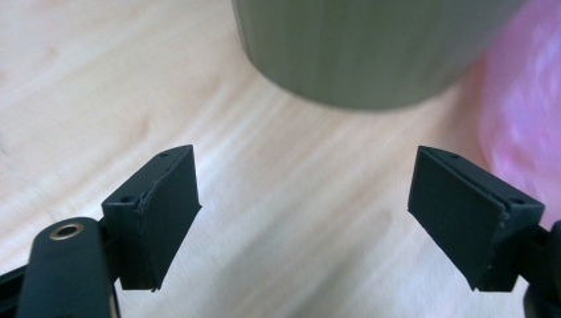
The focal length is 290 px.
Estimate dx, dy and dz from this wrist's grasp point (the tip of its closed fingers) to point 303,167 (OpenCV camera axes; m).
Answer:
(0.002, 0.002, 0.037)

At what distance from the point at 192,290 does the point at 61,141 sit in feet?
0.37

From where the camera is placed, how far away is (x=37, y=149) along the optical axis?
0.15 metres

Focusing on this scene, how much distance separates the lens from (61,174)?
0.479 ft

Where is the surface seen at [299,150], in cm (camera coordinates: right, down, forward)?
(1.0, -0.5, 15.4)

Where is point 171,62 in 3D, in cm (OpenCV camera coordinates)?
(-7.2, -6.4, 18.9)

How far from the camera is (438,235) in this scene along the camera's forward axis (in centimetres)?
8.3

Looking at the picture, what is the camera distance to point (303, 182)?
144 mm

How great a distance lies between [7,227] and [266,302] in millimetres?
125

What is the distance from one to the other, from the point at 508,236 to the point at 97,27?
26.4 cm

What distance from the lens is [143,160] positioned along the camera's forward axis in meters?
0.15

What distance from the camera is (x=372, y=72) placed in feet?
0.47

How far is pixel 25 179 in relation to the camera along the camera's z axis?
0.14m

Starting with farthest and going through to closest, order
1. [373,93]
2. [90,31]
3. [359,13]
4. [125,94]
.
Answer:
[90,31] → [125,94] → [373,93] → [359,13]

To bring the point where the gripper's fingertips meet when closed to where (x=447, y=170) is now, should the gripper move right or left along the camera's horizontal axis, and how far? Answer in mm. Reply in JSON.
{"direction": "right", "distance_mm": 36}

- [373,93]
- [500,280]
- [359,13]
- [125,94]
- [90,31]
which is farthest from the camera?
[90,31]

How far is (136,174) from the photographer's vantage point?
78mm

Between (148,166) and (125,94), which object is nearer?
(148,166)

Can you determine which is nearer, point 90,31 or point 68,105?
point 68,105

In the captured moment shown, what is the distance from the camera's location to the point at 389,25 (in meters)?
0.12

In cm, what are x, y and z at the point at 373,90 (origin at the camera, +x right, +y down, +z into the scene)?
(4.9, -3.6, 15.3)

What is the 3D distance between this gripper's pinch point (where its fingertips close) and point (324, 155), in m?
0.04

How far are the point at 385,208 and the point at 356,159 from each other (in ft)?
0.10

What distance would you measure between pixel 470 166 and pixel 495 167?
92 mm

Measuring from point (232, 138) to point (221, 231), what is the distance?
0.05m

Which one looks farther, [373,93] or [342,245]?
[373,93]

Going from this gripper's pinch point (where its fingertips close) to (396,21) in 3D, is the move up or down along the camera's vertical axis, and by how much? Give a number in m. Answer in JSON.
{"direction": "up", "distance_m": 0.058}
